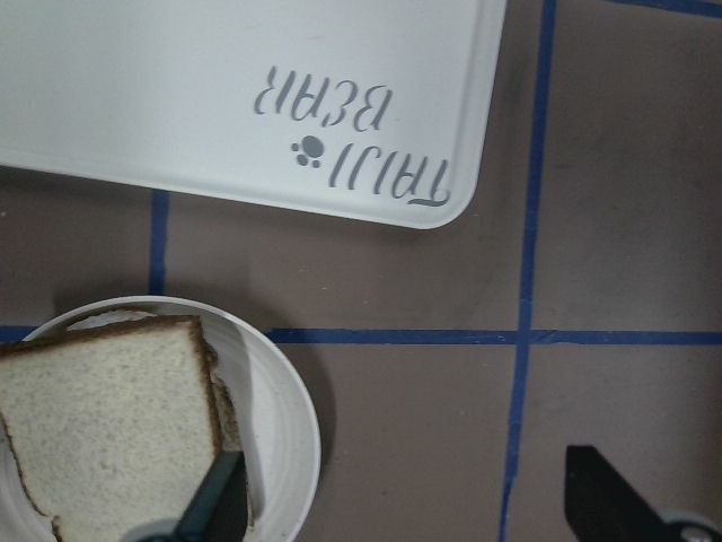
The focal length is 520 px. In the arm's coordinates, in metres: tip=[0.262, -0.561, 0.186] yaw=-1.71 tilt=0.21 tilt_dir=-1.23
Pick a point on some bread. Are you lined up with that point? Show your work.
Bread: at (108, 405)
Spot straight below the gripper: (330, 354)
Offset right in the image ≈ -0.125 m
Offset up in the image ≈ -0.014 m
Image right, in the arm's axes = (cos(yaw), sin(yaw)) = (cos(-1.71), sin(-1.71)) = (-0.139, -0.990)
Image up, in the arm's axes = (-sin(yaw), cos(yaw)) = (0.990, -0.139)
Move = offset right × image right + offset up × image up = -0.125 × (-0.139, -0.990) + (-0.014) × (0.990, -0.139) = (0.004, 0.126) m
Target = tip + move = (0.262, -0.561) + (0.004, 0.126) = (0.266, -0.435) m
Length of the move = √(0.004² + 0.126²) = 0.126 m
Lined up (within 0.02 m)? 0.126 ≥ 0.02, so no
